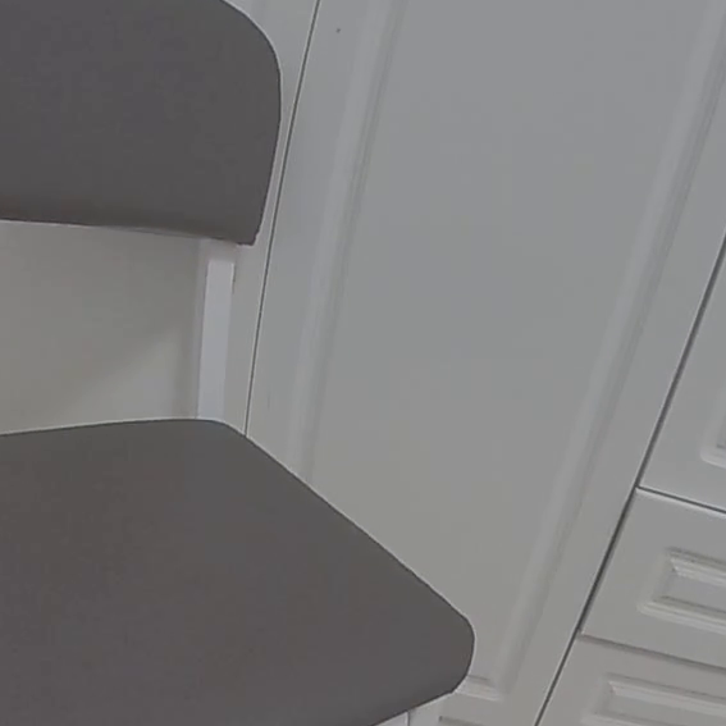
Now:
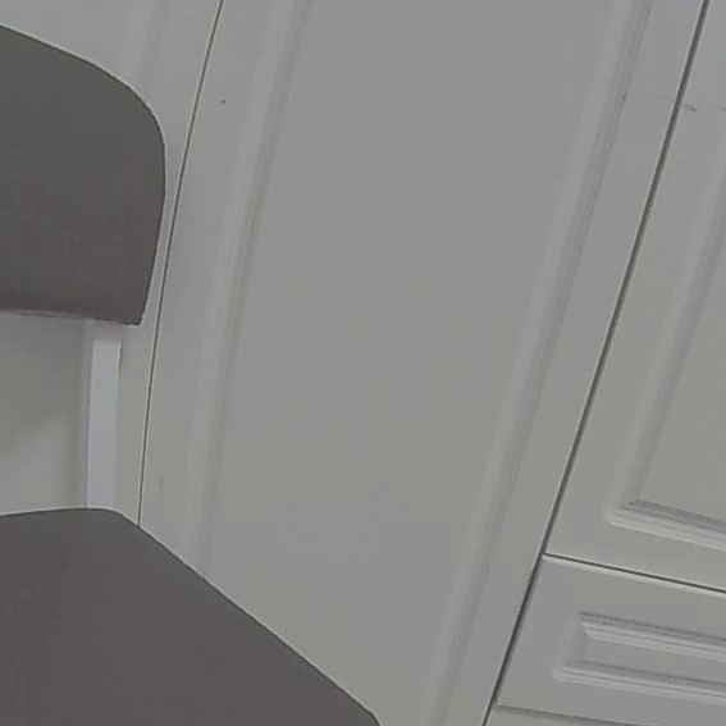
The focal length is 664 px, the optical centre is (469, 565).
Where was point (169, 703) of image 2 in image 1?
[276, 595]
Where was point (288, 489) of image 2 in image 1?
[391, 410]
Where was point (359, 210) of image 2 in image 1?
[470, 139]
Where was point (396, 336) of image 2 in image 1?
[503, 263]
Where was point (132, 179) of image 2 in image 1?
[249, 105]
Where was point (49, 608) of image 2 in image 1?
[163, 506]
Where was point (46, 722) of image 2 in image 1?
[161, 605]
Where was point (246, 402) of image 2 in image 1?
[354, 324]
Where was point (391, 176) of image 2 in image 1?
[502, 106]
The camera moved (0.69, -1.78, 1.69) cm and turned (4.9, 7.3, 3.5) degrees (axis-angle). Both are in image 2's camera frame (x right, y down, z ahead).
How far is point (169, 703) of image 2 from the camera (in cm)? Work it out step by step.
Same point in image 1: (276, 595)
Lens distortion: too large to triangulate
Estimated depth ~ 33.3 cm
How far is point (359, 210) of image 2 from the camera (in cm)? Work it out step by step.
Same point in image 1: (470, 139)
Lens distortion: too large to triangulate
Estimated depth ~ 52.1 cm
